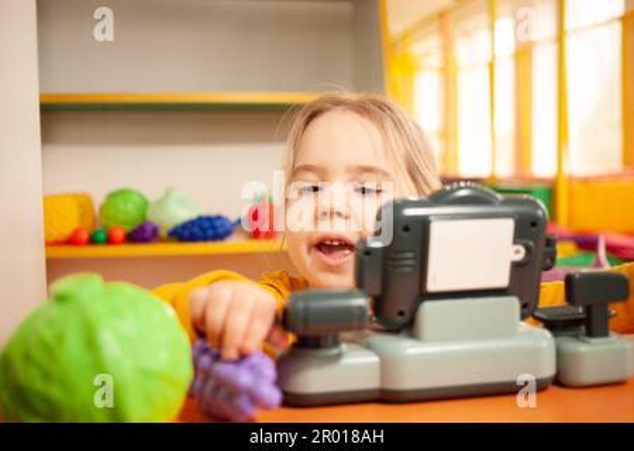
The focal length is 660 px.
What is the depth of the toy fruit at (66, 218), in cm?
207.4
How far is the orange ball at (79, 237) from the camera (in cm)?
206.6
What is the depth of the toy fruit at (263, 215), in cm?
217.2
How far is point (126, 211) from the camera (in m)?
2.141
